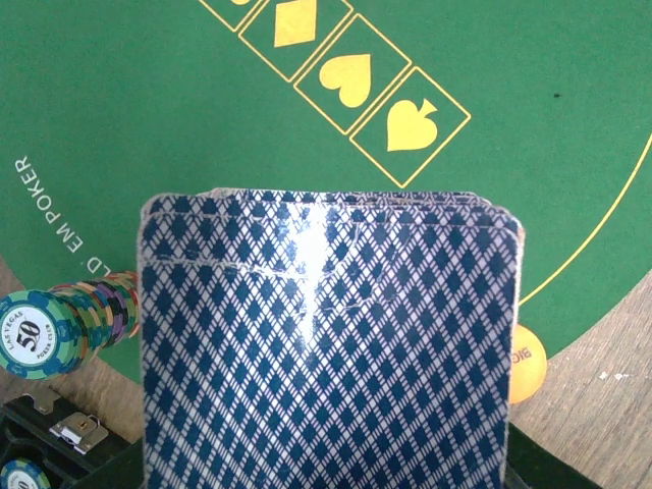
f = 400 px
> At what distance from the camera does the surface at <80, 173> appear?
A. 25.5 cm
B. 14.3 cm
A
> Which is farther away in this picture, the surface at <630, 113> or the surface at <6, 125>?
A. the surface at <630, 113>
B. the surface at <6, 125>
B
> Camera distance of the surface at <600, 55>?
A. 21.3 cm
B. 10.1 cm
A
> Estimate, in the real 3D scene, the distance from the surface at <292, 289> to the surface at <159, 432>.
A. 0.9 cm
B. 1.6 cm
C. 2.9 cm
D. 5.5 cm
C
> How far is the surface at <292, 289> from me, looking through this camera?
A. 6.0 cm
B. 9.6 cm
A
> The surface at <156, 79> to the surface at <600, 55>, how far?
A. 25.5 cm
B. 13.3 cm
A
> Along the viewing direction, how far away is the surface at <156, 79>?
A. 11.1 cm
B. 117.5 cm
C. 24.4 cm
D. 53.5 cm
C
